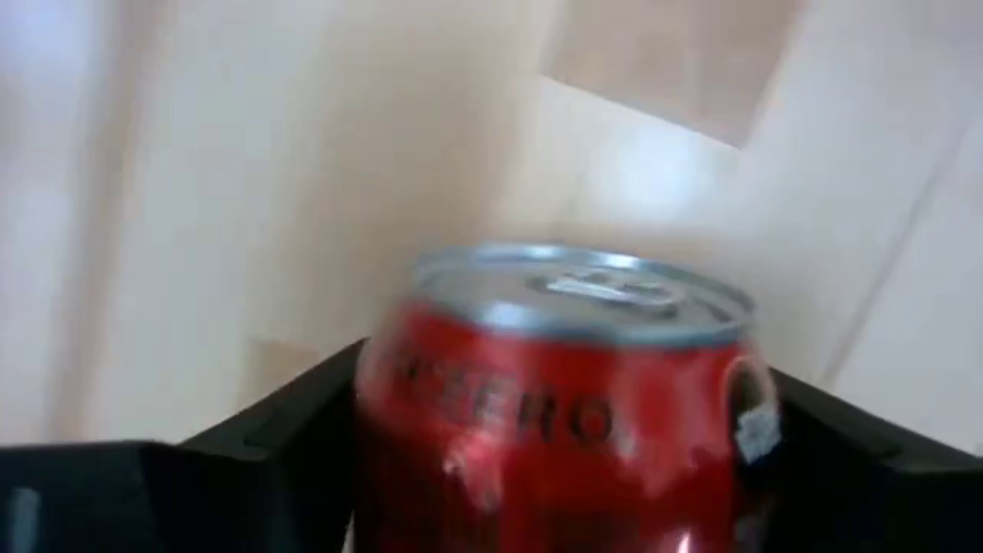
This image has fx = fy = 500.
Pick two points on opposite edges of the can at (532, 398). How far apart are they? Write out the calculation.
Physical size ≈ 6.4 cm
Endpoints: (357, 398), (774, 398)
Apparent size = 774 - 357 = 417 px
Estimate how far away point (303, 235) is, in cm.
10.6
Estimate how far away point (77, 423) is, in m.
0.114
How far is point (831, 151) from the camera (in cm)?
10.3
